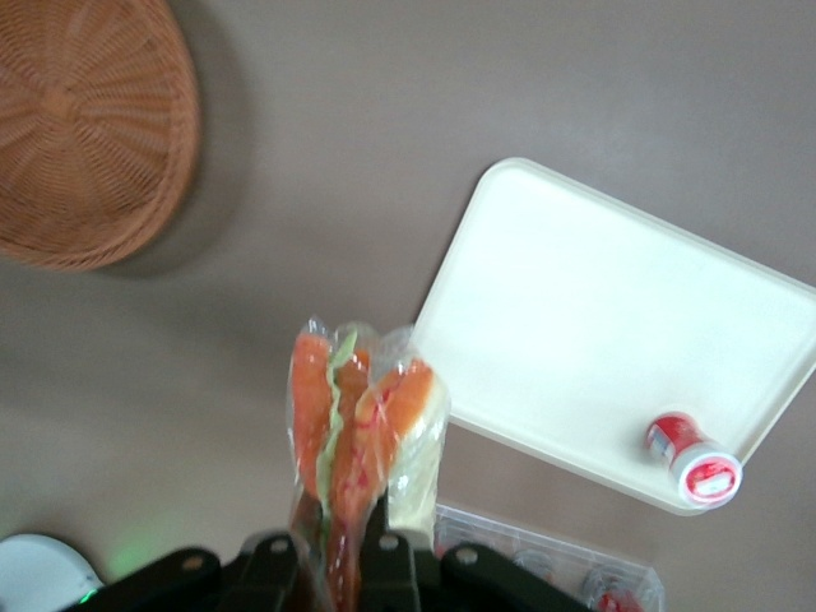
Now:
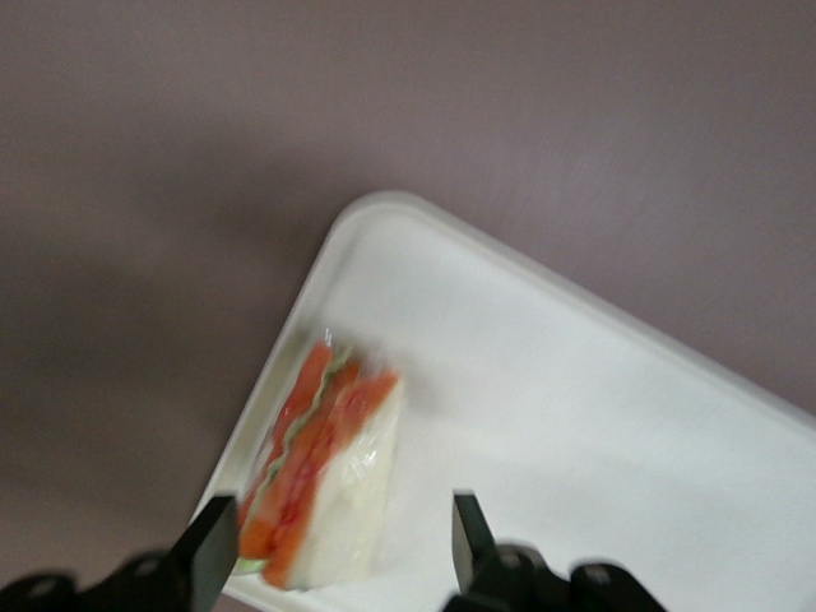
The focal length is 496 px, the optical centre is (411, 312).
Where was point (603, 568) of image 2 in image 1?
on the gripper
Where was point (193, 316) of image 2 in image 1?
[399, 241]
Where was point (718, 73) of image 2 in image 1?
[686, 73]
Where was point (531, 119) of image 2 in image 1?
[585, 110]
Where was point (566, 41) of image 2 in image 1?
[601, 66]
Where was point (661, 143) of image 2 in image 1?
[658, 115]
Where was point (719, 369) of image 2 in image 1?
[704, 239]
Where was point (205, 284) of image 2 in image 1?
[407, 222]
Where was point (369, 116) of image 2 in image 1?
[496, 118]
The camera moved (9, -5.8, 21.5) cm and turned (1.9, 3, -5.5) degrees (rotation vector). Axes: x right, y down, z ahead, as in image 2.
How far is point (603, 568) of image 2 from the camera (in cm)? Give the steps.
In image 1: it moves with the camera, so can't triangulate
Depth: about 10.3 cm
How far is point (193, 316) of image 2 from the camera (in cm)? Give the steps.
In image 1: (399, 241)
Lens distortion: small
Without the rotation = (399, 241) rotated by (-1.9, -3, 5.5) degrees = (379, 255)
Shift in x = 379 - 193 = 186 px
Pixels from centre = 379 - 411 = -32 px
Depth = (focal length * move right - pixels from centre * move ahead) / shift = (496 * 9 - (-32) * 21.5) / 186 = (4464 - (-688)) / 186 = 5152 / 186 = 27.7 cm
